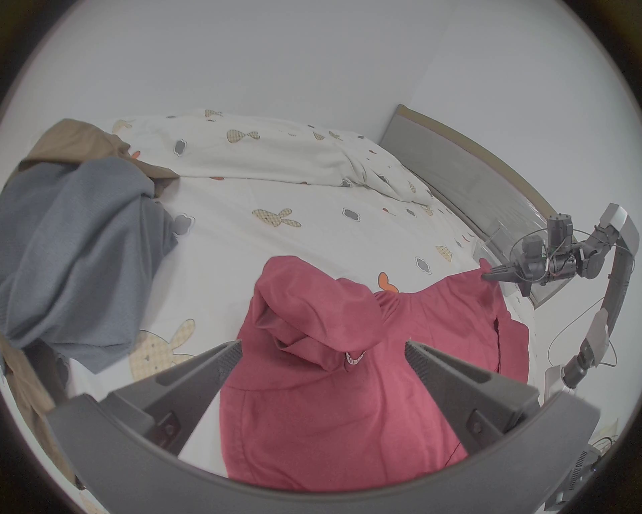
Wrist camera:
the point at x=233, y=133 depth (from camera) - 340mm
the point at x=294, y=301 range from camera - 128mm
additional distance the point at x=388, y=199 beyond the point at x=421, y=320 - 311mm
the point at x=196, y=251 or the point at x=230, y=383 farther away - the point at x=196, y=251
